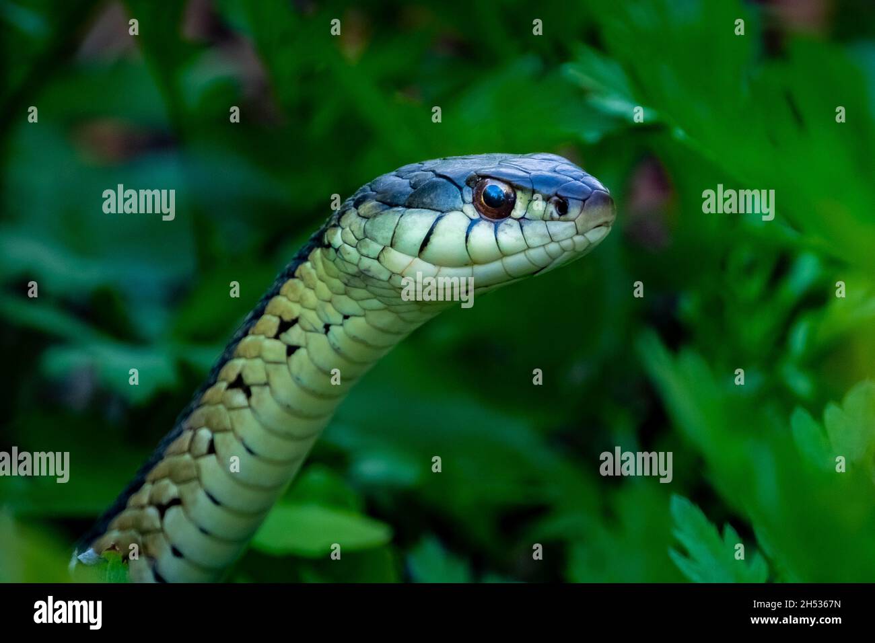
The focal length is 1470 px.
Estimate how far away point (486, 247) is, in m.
0.12
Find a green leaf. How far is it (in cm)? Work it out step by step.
Location: (317, 531)
Opposite edges: (256, 535), (390, 531)
Apparent size = √((390 − 256)² + (535 − 531)²) = 134 px
Real size ≈ 1.2 cm
Distance = focal length × real size / apparent size = 1470 × 1.2 / 134 = 13.2 cm
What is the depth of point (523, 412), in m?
0.16
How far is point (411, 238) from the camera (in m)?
0.12
